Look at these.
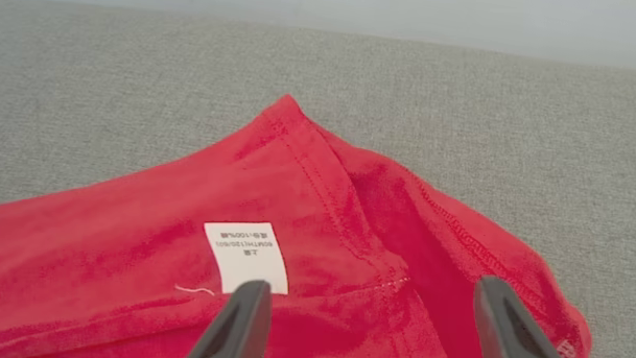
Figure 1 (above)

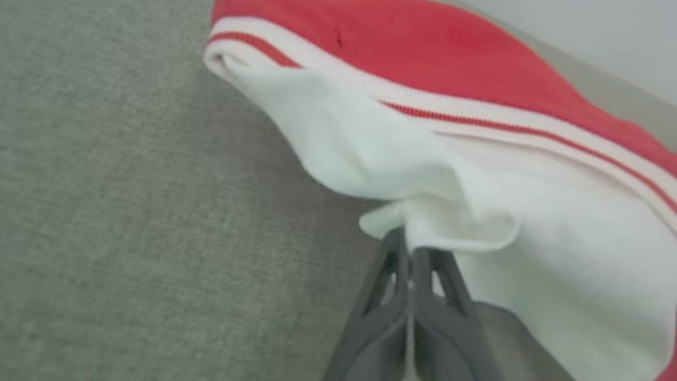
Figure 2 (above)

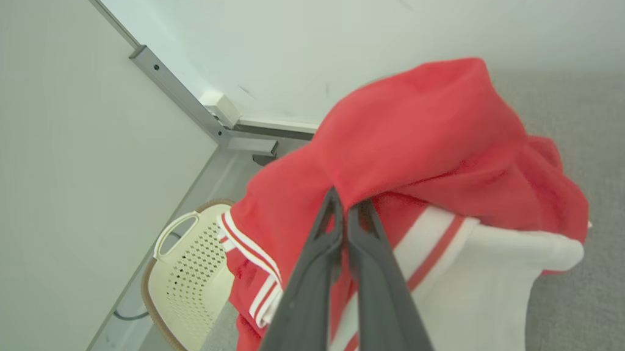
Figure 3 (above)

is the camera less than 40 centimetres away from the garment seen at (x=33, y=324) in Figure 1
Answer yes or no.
Yes.
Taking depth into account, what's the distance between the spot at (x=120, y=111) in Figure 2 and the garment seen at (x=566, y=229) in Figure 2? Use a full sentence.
The distance of the spot at (x=120, y=111) in Figure 2 from the garment seen at (x=566, y=229) in Figure 2 is about 12.8 centimetres.
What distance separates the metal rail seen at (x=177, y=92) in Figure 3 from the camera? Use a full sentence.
The metal rail seen at (x=177, y=92) in Figure 3 sits 74.2 centimetres from the camera.
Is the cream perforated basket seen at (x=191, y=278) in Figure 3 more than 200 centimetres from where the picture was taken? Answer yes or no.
No.
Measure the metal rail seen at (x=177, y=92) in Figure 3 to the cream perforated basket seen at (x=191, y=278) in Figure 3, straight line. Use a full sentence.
As the crow flies, the metal rail seen at (x=177, y=92) in Figure 3 to the cream perforated basket seen at (x=191, y=278) in Figure 3 is 44.1 centimetres.
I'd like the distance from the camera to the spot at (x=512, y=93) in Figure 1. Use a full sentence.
The distance between the lens and the spot at (x=512, y=93) in Figure 1 is 32.7 centimetres.
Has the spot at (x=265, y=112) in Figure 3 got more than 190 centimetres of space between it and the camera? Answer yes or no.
No.
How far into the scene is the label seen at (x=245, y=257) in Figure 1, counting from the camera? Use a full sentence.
The distance between the lens and the label seen at (x=245, y=257) in Figure 1 is 20.7 centimetres.
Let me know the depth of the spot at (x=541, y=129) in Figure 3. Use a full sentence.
The depth of the spot at (x=541, y=129) in Figure 3 is 21.9 centimetres.
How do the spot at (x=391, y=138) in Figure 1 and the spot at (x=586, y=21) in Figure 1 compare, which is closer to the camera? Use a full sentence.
Between the spot at (x=391, y=138) in Figure 1 and the spot at (x=586, y=21) in Figure 1, the one more in the foreground is the spot at (x=391, y=138) in Figure 1.
